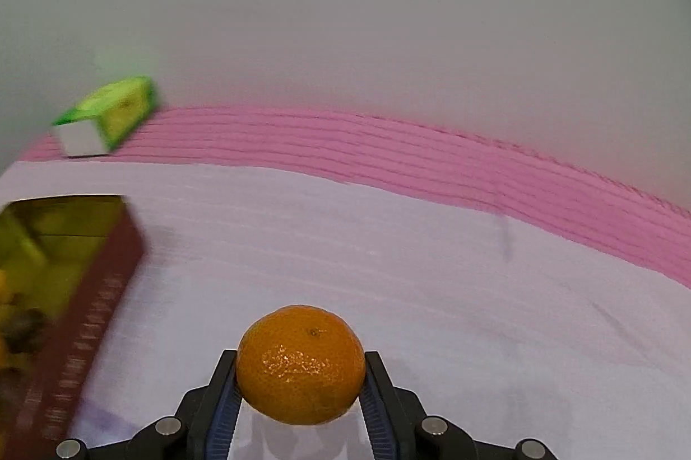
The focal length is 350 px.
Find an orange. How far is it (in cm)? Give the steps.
Pixel: (300, 358)
Edge pixels: (236, 365), (364, 365)
Apparent size = 364 - 236 = 128 px
True size ≈ 3.9 cm
Distance from the camera = focal length · true size / apparent size = 350 · 3.9 / 128 = 10.7 cm
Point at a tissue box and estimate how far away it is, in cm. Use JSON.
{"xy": [104, 118], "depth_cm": 34.6}
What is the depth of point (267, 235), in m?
0.26
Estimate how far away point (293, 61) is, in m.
0.35
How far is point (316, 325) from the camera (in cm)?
10.5
